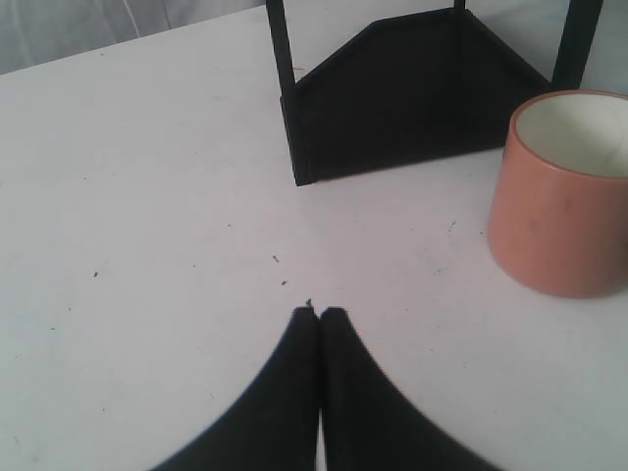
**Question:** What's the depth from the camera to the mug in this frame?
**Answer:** 23.0 centimeters.

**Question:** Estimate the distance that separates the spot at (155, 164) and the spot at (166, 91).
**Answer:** 14.2 centimeters.

